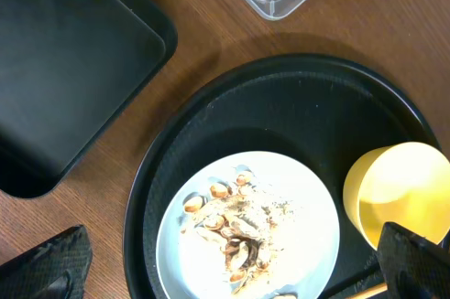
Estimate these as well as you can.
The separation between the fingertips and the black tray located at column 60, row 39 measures 25.5 cm.
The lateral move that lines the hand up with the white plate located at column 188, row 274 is 4.8 cm to the left.
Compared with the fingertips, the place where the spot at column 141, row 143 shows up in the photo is higher.
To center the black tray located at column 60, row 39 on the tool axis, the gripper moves 15.6 cm to the left and 3.3 cm up.
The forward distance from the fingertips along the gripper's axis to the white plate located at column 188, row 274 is 13.3 cm.
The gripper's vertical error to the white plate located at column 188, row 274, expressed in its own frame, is 18.4 cm down.
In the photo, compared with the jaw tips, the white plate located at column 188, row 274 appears lower.
